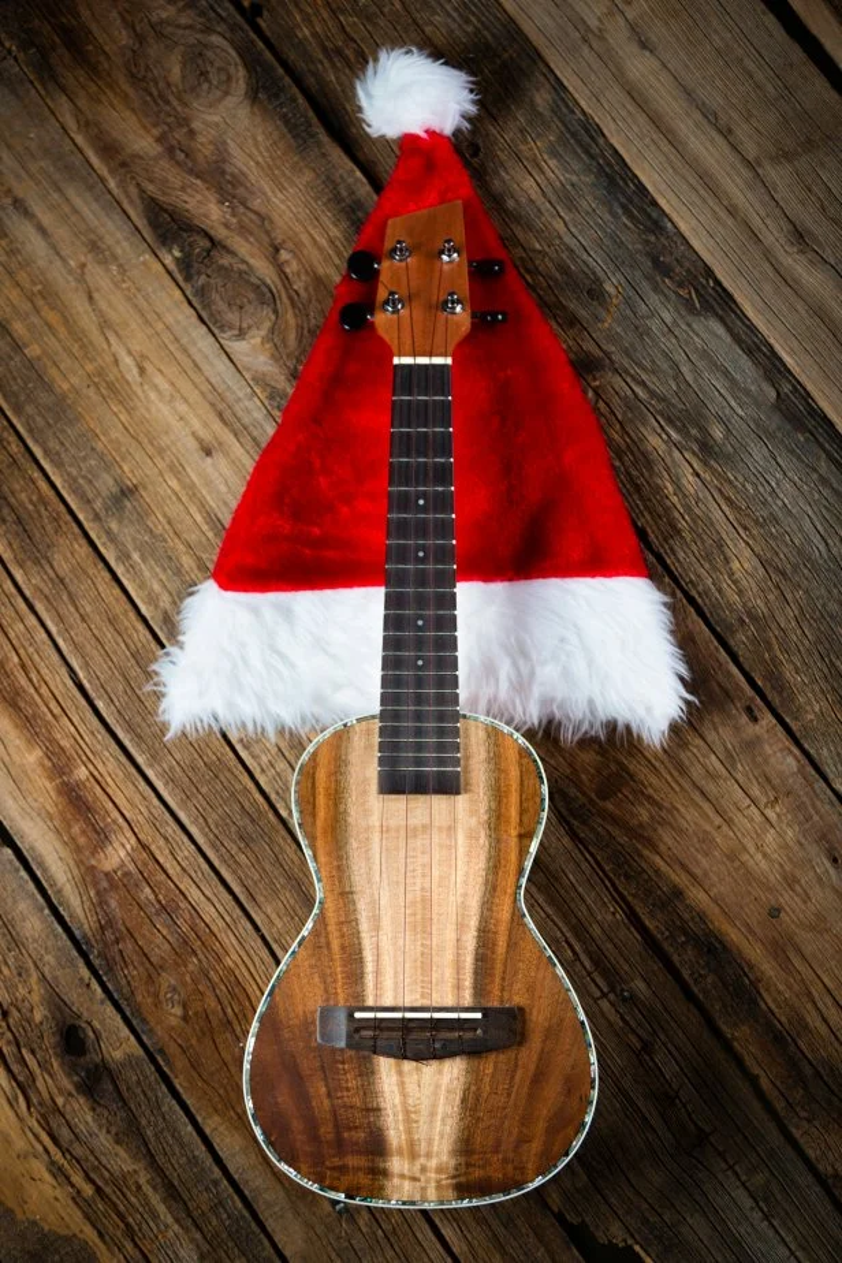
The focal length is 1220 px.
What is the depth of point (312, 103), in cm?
84.9
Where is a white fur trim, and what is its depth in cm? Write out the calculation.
Position in the image: (500, 656)
Edges: (160, 660), (681, 656)
Apparent span = √((681 − 160)² + (660 − 656)²) = 521 px
True span ≈ 33.0 cm
Distance from the camera = focal length × true span ÷ apparent span = 1220 × 33.0 ÷ 521 = 77.3 cm
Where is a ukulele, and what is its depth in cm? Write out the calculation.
Position in the image: (421, 857)
Edges: (421, 215), (421, 1206)
Apparent span = 1206 − 215 = 991 px
True span ≈ 56.7 cm
Distance from the camera = focal length × true span ÷ apparent span = 1220 × 56.7 ÷ 991 = 69.8 cm
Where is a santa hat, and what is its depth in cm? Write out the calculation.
Position in the image: (507, 503)
Edges: (447, 66), (464, 705)
Apparent span = √((464 − 447)² + (705 − 66)²) = 639 px
True span ≈ 41.1 cm
Distance from the camera = focal length × true span ÷ apparent span = 1220 × 41.1 ÷ 639 = 78.5 cm
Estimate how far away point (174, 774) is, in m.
0.826
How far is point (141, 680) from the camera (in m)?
0.831
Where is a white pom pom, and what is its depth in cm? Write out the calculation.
Position in the image: (414, 94)
Edges: (357, 88), (477, 100)
Apparent span = √((477 − 357)² + (100 − 88)²) = 121 px
True span ≈ 7.9 cm
Distance from the camera = focal length × true span ÷ apparent span = 1220 × 7.9 ÷ 121 = 79.7 cm
